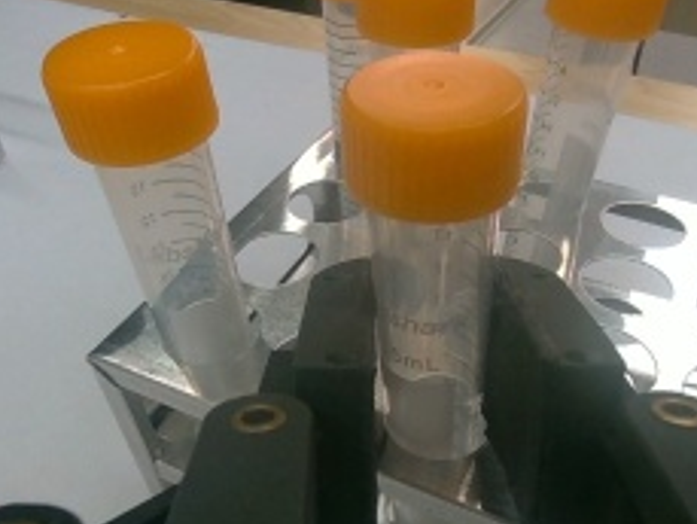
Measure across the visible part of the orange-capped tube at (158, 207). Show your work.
Real size ~ 6.0 cm
Edges: (113, 26), (206, 398)
Size in the image = sqrt((206 - 113)**2 + (398 - 26)**2) = 383 px
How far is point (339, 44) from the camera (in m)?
0.144
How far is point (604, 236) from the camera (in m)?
0.147
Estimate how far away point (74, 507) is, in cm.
18.1
